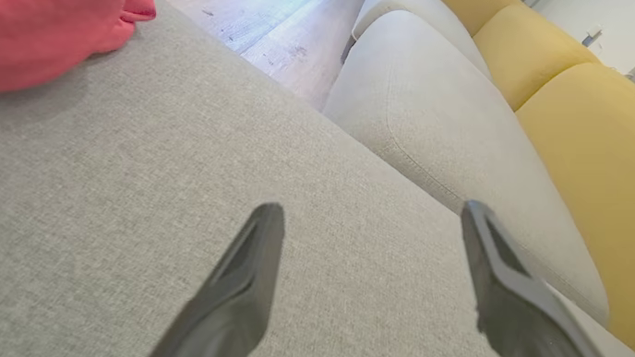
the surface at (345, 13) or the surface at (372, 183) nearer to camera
surface at (372, 183)
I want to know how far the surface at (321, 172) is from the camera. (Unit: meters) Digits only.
0.341
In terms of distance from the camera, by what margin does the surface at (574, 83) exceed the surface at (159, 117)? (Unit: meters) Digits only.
1.142
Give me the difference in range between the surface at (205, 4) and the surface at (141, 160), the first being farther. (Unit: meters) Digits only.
1.165
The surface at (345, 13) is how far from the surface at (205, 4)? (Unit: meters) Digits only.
1.208
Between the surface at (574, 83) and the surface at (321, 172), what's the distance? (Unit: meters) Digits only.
1.410
